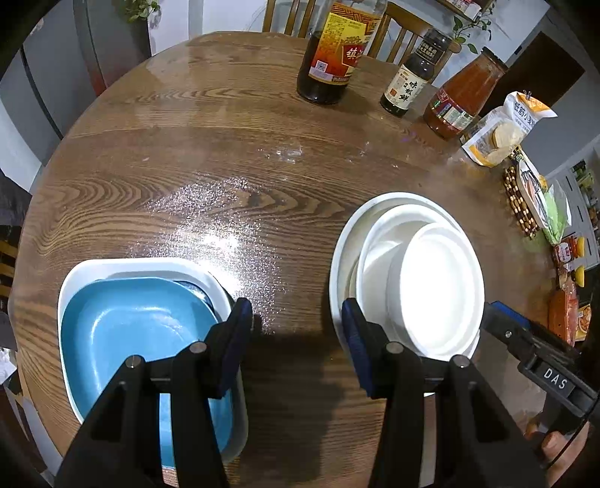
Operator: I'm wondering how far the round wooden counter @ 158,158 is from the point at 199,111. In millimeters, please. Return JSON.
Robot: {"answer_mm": 75}
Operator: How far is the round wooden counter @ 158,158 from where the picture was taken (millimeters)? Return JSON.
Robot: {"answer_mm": 179}
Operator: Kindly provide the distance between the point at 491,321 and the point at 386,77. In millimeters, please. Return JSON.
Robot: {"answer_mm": 442}
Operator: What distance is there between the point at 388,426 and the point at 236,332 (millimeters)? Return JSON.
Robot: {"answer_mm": 73}
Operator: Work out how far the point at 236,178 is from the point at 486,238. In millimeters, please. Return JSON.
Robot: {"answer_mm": 334}
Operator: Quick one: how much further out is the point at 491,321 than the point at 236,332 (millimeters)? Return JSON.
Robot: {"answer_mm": 31}
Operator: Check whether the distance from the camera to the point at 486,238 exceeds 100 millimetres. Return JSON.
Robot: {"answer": true}
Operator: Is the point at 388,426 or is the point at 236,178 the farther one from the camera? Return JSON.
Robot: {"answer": "point at 236,178"}
